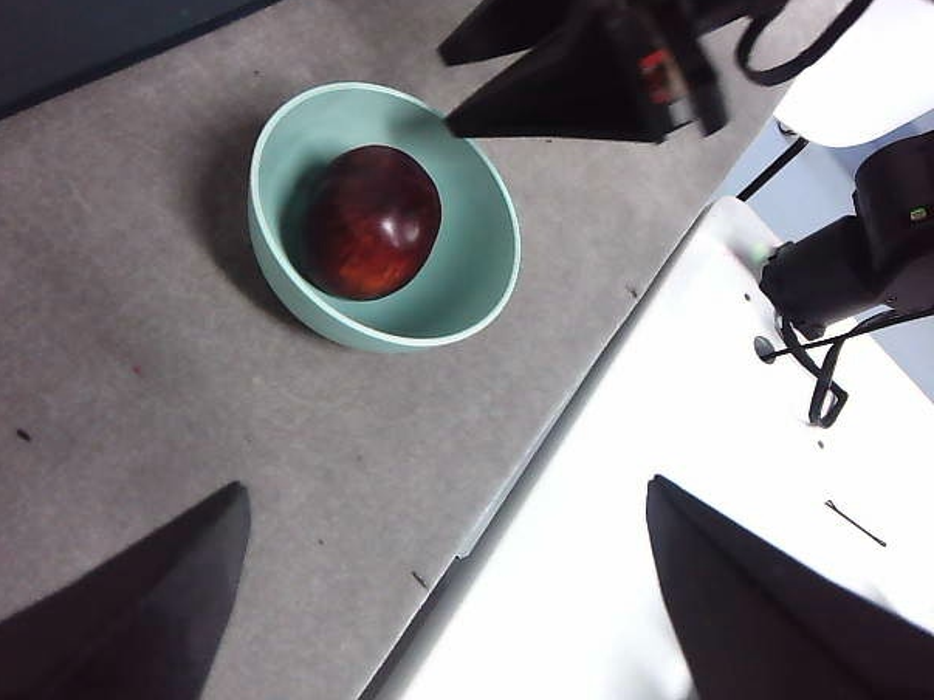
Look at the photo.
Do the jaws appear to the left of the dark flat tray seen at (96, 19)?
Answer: Nope
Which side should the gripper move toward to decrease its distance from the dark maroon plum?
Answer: left
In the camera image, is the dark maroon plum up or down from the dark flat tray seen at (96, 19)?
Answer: down
